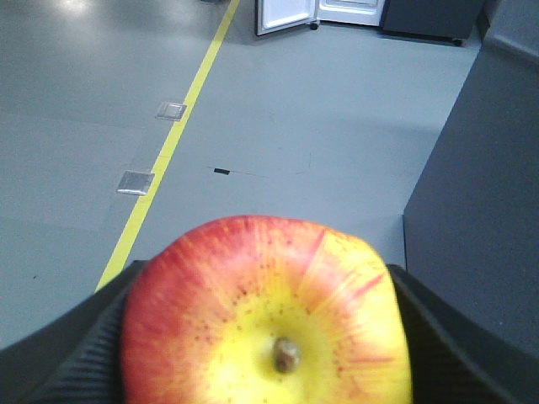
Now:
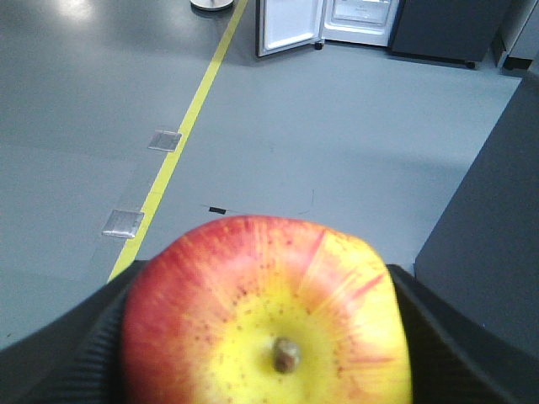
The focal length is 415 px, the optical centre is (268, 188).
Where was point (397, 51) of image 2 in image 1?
[389, 30]
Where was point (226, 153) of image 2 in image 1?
[229, 122]
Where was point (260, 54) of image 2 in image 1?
[259, 33]
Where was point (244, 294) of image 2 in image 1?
moved
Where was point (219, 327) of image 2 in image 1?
moved
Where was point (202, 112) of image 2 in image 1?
[205, 86]
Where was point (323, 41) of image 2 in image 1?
[318, 22]
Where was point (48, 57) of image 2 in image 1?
[57, 38]
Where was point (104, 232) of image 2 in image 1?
[118, 190]
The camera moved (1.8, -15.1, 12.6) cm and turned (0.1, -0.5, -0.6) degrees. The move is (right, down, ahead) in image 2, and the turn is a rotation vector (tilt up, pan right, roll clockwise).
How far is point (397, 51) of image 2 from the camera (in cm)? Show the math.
Match in image 1: (389, 30)
Lens distortion: small
Corrected for the turn = (389, 30) rotated by (-0.1, 0.5, 0.6) degrees = (395, 32)
Shift in y = 32 - 51 = -19 px
Pixels from centre = 32 - 188 = -156 px
Depth = (focal length · move down - pixels from centre · move ahead) / shift = (415 · (-15.1) - (-156) · 12.6) / (-19) = (-6266.5 - (-1965.6)) / (-19) = -4300.9 / (-19) = 226.4 cm
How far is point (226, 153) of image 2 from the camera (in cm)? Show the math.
Match in image 1: (229, 122)
Lens distortion: small
Corrected for the turn = (229, 122) rotated by (-0.1, 0.5, 0.6) degrees = (233, 122)
Shift in y = 122 - 153 = -31 px
Pixels from centre = 122 - 188 = -66 px
Depth = (focal length · move down - pixels from centre · move ahead) / shift = (415 · (-15.1) - (-66) · 12.6) / (-31) = (-6266.5 - (-831.6)) / (-31) = -5434.9 / (-31) = 175.3 cm
